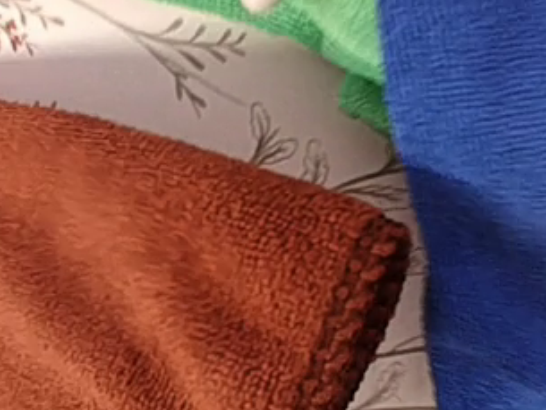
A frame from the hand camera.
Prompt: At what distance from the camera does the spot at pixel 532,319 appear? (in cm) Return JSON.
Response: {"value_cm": 11.6}

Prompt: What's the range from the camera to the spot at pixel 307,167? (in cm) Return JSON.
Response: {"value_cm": 15.1}

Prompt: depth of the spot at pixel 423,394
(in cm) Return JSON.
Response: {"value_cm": 15.3}

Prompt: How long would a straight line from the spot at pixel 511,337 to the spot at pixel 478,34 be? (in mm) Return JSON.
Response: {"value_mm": 67}

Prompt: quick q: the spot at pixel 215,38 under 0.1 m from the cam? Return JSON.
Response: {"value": false}

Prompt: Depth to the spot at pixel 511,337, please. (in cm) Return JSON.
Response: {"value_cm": 12.0}

